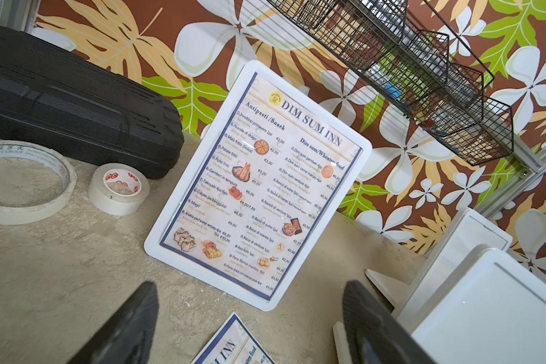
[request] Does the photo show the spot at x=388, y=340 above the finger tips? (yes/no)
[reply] No.
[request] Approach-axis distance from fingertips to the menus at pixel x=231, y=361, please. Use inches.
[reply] About 2.8 in.
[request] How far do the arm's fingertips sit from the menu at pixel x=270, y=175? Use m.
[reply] About 0.188 m.
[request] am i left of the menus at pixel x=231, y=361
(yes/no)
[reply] No.
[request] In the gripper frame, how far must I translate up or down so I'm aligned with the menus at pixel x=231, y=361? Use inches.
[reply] Down by 7.4 in.
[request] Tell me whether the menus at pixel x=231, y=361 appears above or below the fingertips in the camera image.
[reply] Below.
